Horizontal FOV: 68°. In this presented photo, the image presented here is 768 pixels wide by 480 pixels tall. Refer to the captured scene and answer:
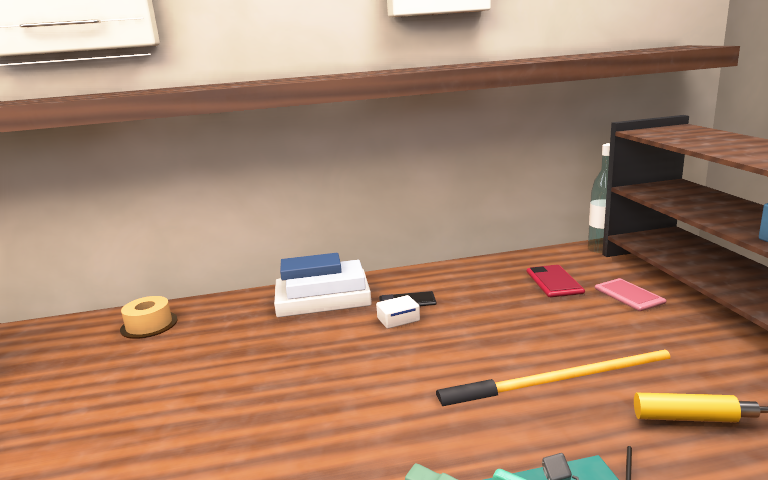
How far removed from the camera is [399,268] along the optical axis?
152.7cm

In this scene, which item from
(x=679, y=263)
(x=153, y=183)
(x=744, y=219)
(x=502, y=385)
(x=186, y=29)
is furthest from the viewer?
(x=153, y=183)

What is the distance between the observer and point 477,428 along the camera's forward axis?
0.901 m

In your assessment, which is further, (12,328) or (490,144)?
(490,144)

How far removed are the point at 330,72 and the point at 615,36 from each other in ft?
2.730

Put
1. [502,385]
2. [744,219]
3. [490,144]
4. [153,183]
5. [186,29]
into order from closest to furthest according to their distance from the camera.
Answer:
1. [502,385]
2. [744,219]
3. [186,29]
4. [153,183]
5. [490,144]

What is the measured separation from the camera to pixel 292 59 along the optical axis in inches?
58.69

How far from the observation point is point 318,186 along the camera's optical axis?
161.4 centimetres

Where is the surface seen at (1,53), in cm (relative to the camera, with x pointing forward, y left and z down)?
(129.5, 86.6, -42.2)

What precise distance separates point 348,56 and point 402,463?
1.067m

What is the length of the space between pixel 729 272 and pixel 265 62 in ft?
3.946

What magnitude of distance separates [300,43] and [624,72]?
82.9cm

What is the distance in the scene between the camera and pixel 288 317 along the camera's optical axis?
1302mm

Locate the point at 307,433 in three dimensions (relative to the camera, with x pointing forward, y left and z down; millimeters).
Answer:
(916, 123, 310)

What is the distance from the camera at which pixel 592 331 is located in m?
1.155

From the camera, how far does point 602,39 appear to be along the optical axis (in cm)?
164.4

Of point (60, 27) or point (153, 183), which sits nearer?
point (60, 27)

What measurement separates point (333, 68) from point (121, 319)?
0.823 metres

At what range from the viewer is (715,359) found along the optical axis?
1035 millimetres

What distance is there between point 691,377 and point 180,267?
1276 mm

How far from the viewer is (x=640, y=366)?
3.379 feet

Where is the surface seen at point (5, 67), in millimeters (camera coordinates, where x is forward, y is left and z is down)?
(1365, 903, -412)

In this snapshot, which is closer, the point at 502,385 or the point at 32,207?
the point at 502,385
